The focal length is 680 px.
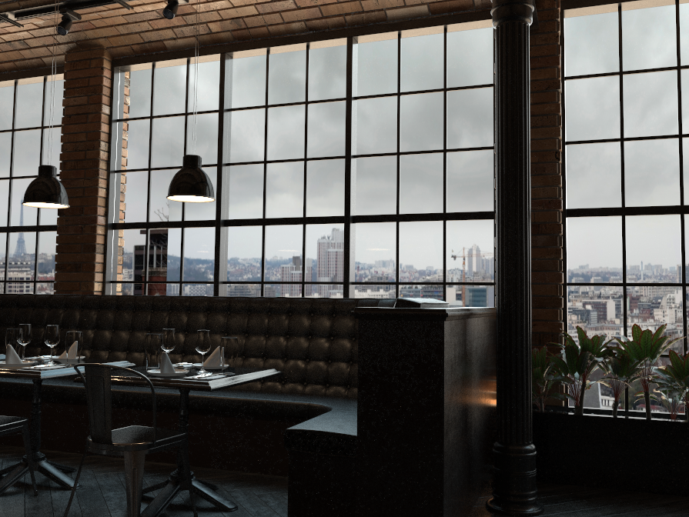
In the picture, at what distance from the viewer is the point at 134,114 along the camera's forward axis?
6.59 metres

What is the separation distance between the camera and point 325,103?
5.91 meters

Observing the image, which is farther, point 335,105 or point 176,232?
point 176,232

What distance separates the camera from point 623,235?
16.5 ft

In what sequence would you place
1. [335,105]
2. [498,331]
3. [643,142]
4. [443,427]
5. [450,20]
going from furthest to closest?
1. [335,105]
2. [450,20]
3. [643,142]
4. [498,331]
5. [443,427]

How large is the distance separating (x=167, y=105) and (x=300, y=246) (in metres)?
1.96

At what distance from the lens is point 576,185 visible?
5.16 m

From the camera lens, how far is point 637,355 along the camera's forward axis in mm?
4501

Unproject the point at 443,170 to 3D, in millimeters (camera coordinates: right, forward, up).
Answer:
(800, 5506, 712)

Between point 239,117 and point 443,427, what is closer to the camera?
point 443,427

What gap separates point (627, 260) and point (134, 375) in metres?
3.52

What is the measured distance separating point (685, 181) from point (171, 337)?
3726mm

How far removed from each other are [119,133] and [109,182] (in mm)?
506

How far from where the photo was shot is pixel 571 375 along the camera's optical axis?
16.7 ft

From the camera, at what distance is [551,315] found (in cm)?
497

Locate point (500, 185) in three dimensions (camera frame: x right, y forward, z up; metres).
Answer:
(0.93, 4.06, 0.43)

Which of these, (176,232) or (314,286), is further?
(176,232)

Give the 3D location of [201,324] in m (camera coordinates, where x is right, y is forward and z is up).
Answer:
(-1.15, 5.50, -0.53)

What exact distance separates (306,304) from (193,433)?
4.08ft

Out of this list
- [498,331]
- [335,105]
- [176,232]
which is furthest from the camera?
[176,232]

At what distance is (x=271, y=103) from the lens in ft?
20.0

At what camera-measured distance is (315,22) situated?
19.1 feet

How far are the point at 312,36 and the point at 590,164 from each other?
2560 mm
